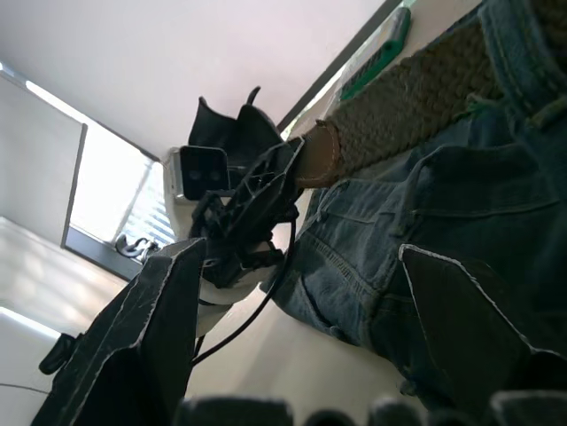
Give the 3D distance separating the spot at x=441, y=185 and the spot at x=420, y=170. Tell me briefly. Around 17 millimetres.
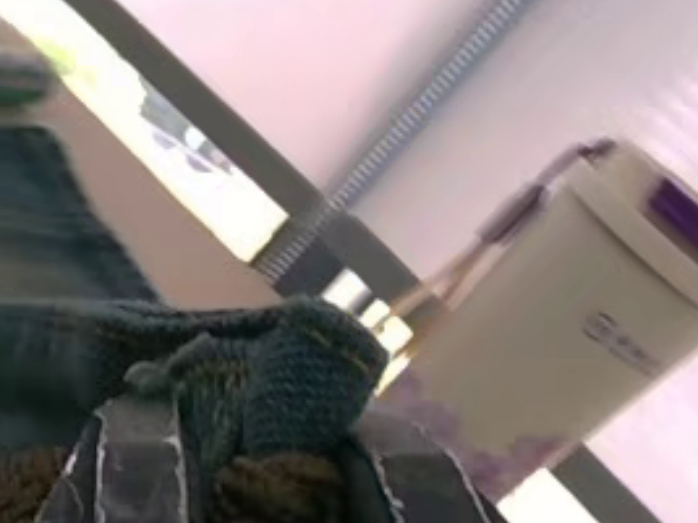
Give the 3D distance separating the spot at x=205, y=398 and the spot at x=584, y=66. Tell me briefly. Around 726 millimetres.
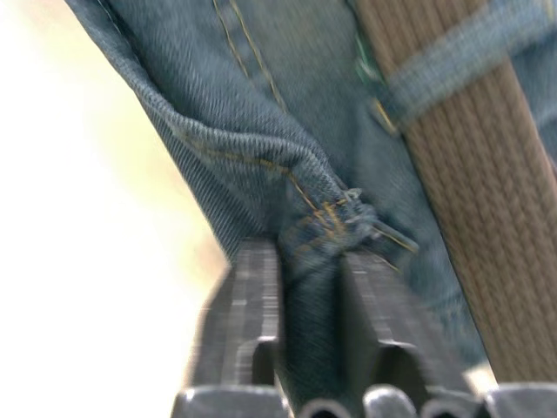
Give the 3D distance separating the spot at x=511, y=93 and the spot at x=385, y=15. Tell me briefly. Around 36 millimetres.
